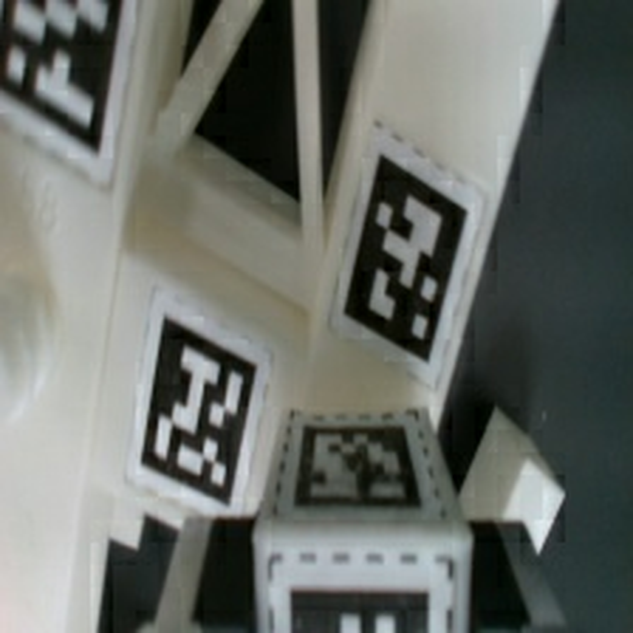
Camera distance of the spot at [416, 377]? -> 3.9 in.
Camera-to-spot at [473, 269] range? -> 3.8 in.
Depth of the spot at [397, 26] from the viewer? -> 3.5 in.
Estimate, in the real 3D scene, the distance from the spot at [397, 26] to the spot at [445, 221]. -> 1.0 in.
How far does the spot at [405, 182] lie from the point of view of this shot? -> 3.6 in.
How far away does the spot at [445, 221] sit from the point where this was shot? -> 3.7 in.
